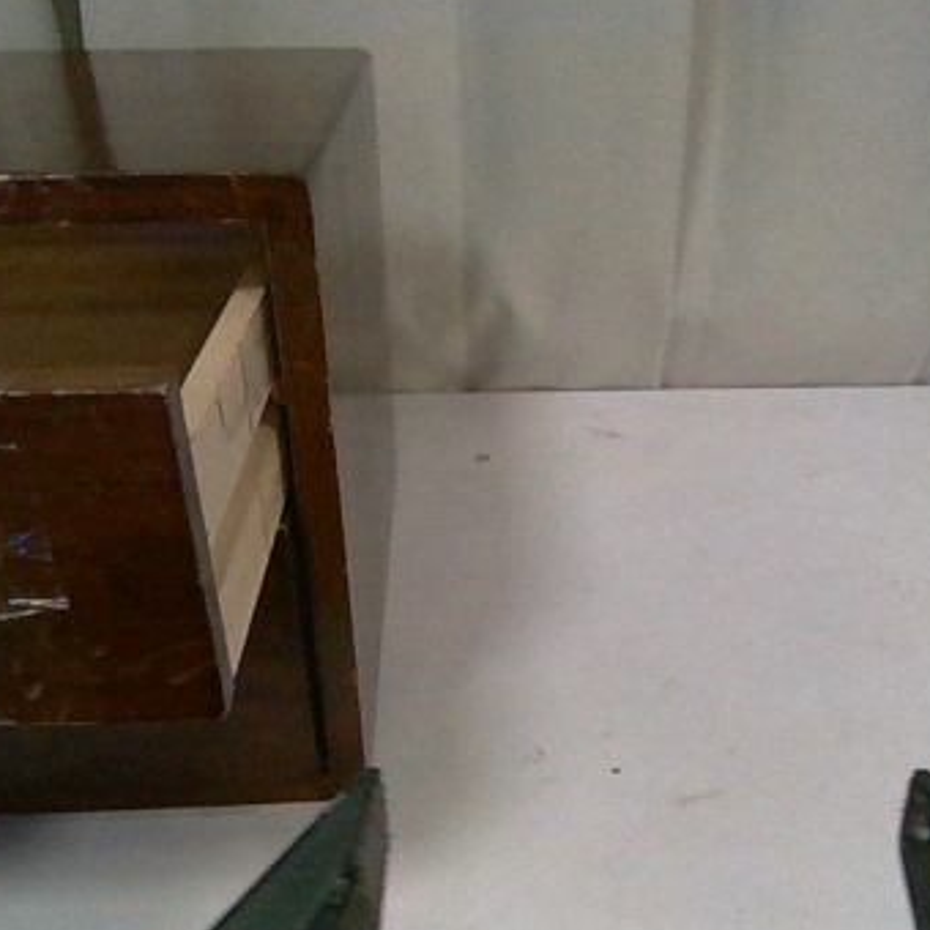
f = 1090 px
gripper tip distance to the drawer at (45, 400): 14 cm.
